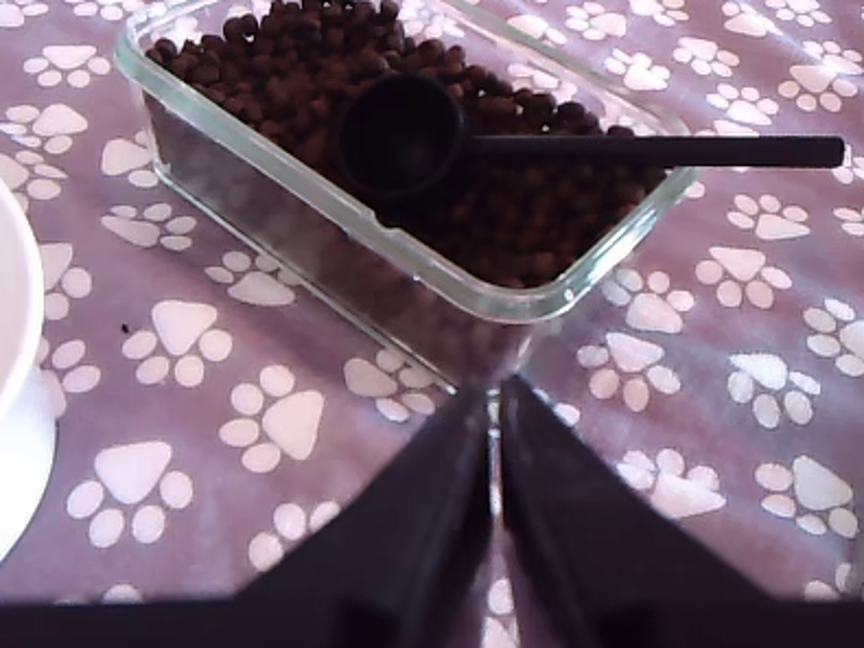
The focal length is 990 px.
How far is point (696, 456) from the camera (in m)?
0.315
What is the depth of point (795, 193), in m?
0.421
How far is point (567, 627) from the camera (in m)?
0.084
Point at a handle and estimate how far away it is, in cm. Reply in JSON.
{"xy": [670, 152], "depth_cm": 32.3}
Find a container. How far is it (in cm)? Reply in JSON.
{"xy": [471, 327], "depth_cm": 29.1}
